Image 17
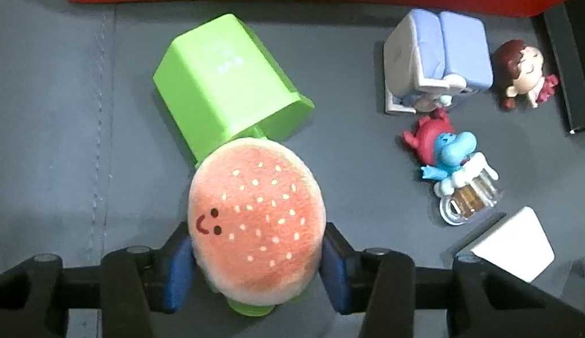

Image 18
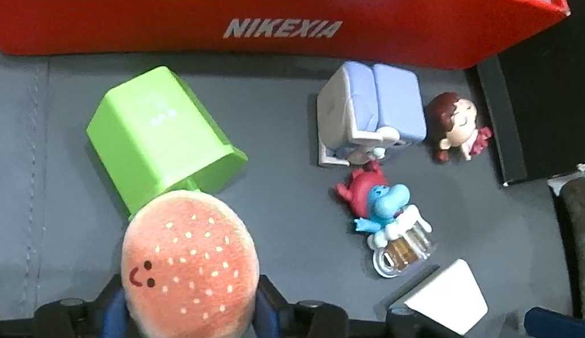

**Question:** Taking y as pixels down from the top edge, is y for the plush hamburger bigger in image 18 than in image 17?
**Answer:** yes

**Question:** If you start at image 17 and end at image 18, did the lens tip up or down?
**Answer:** up

